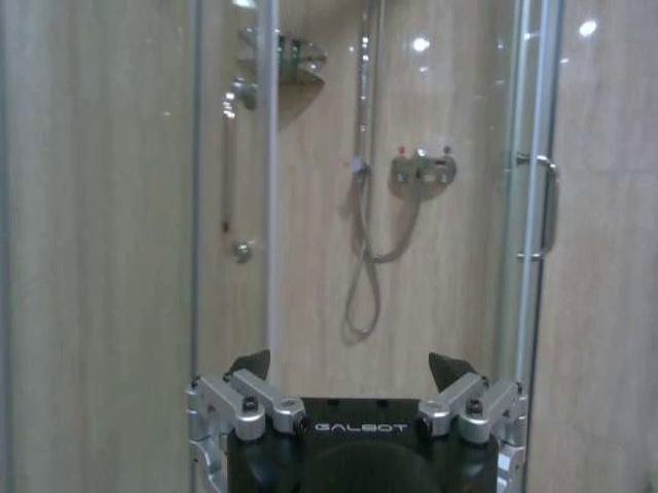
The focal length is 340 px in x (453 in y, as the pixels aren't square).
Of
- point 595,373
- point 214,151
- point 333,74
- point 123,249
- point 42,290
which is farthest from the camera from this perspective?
point 333,74

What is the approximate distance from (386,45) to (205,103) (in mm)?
841

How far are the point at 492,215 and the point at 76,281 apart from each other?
3.244ft

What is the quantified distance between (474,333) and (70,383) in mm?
960

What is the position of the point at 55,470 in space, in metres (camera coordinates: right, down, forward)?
(-0.423, 0.251, 0.500)

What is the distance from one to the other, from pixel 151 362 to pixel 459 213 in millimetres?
875

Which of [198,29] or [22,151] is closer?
[198,29]

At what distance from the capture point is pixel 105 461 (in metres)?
0.463

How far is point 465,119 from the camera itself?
3.343 ft

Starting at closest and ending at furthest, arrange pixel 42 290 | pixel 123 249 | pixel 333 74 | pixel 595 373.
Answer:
pixel 123 249, pixel 42 290, pixel 595 373, pixel 333 74

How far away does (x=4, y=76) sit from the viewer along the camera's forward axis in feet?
1.620

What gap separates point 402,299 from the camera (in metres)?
1.062

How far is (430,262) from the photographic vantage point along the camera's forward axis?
1.041 meters

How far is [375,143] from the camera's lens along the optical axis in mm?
1093

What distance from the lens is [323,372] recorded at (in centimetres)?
112.4

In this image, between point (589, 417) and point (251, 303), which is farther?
point (589, 417)

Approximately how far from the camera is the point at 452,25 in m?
1.027

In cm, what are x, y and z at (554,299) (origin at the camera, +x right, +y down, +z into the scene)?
(63.0, 10.8, 95.5)

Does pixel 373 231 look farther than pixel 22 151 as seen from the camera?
Yes

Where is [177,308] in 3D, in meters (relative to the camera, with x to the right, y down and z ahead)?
(-0.199, 0.056, 0.419)

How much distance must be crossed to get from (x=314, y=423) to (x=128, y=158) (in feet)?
1.403

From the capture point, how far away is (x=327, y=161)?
3.724ft
